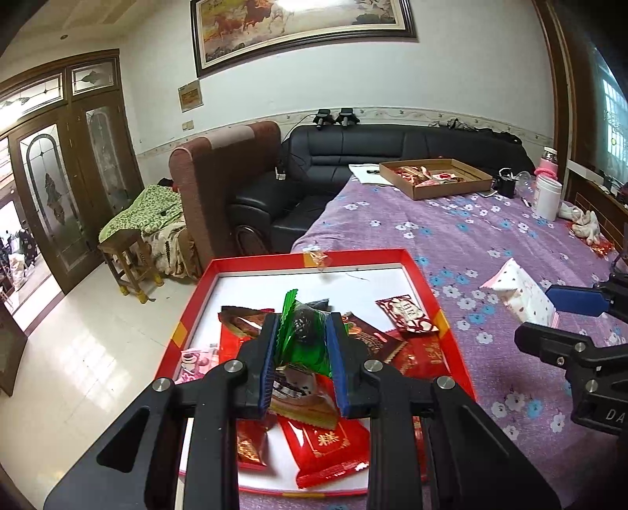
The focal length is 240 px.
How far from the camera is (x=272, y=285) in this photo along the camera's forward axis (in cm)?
29.2

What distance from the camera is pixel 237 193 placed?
134.1 centimetres

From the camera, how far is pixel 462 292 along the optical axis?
0.258 metres

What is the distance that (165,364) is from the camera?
0.178 m

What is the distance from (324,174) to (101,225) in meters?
2.454

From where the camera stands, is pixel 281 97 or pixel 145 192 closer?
pixel 281 97

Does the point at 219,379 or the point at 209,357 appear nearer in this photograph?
the point at 219,379

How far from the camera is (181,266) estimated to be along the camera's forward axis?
4.741 ft

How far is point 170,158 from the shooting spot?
1.035 meters

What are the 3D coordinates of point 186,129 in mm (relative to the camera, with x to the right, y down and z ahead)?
(-1191, -1322, 2033)

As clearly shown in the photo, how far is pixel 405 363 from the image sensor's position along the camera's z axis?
0.548 feet

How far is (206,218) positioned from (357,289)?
44.02 inches

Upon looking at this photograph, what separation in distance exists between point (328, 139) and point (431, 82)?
2.929 ft

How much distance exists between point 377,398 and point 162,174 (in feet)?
10.222

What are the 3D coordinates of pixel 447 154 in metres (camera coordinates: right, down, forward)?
(0.917, -0.660, 1.239)

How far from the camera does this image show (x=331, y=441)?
0.127m

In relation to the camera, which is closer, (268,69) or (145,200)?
(268,69)
